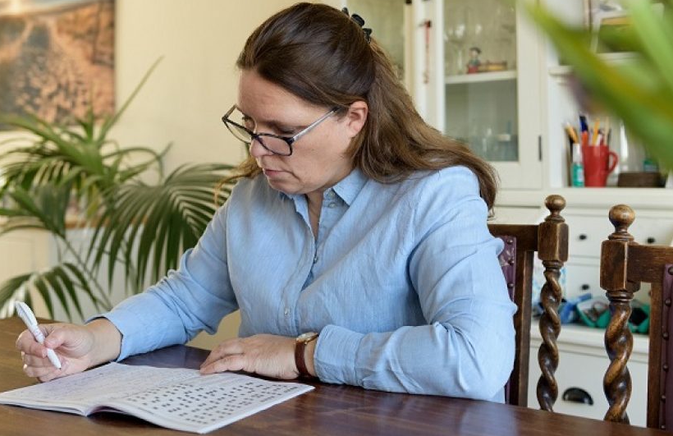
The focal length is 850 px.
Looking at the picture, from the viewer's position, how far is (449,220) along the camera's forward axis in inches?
50.0

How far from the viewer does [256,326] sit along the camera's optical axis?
1448 millimetres

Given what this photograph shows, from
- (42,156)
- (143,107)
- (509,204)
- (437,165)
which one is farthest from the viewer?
(143,107)

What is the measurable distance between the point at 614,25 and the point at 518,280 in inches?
48.1

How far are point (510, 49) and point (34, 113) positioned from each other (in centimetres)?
268

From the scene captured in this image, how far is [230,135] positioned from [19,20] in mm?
1710

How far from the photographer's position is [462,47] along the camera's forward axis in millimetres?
2777

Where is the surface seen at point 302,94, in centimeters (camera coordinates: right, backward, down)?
(-5, -133, -20)

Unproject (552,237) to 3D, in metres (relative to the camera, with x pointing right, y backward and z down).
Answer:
(0.35, -1.37, 0.03)

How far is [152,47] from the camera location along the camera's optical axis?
149 inches

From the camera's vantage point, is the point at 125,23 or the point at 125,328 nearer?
the point at 125,328

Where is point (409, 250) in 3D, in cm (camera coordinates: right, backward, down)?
(11, -130, 5)

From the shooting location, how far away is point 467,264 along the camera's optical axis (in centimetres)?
120

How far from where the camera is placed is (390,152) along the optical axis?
1398 mm

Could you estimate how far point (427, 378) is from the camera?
3.67 ft

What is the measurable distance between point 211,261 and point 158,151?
2.29 metres

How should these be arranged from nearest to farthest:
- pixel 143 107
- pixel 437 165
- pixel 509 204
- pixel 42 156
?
1. pixel 437 165
2. pixel 509 204
3. pixel 42 156
4. pixel 143 107

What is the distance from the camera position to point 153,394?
1.07m

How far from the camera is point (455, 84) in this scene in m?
2.77

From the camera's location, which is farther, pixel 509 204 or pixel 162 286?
pixel 509 204

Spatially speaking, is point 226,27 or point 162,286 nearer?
point 162,286

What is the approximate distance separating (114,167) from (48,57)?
145 centimetres

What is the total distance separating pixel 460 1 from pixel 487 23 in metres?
0.11
